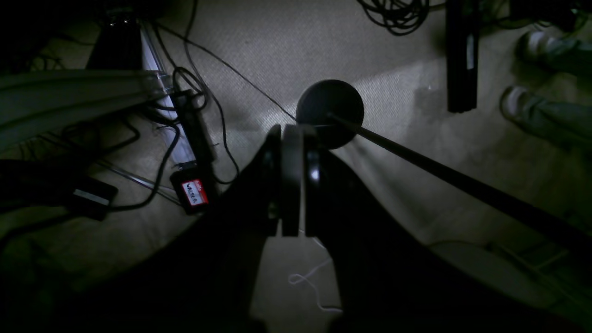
Find the real distance, not the image one, between the spot at pixel (315,314) and the spot seen at (192,189). Roughly is fine. 83 cm.
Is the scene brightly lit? No, the scene is very dim.
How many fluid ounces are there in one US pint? There are 16 US fluid ounces in one US pint.
Quick one: depth of the spot seen at (192,189)? Roughly is fine. 72 cm.
which one closer to camera, the spot at pixel (437,206) or the spot at pixel (232,144)? The spot at pixel (232,144).
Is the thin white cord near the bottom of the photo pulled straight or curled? It is lying loosely curled on the floor.
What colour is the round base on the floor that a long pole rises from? Black
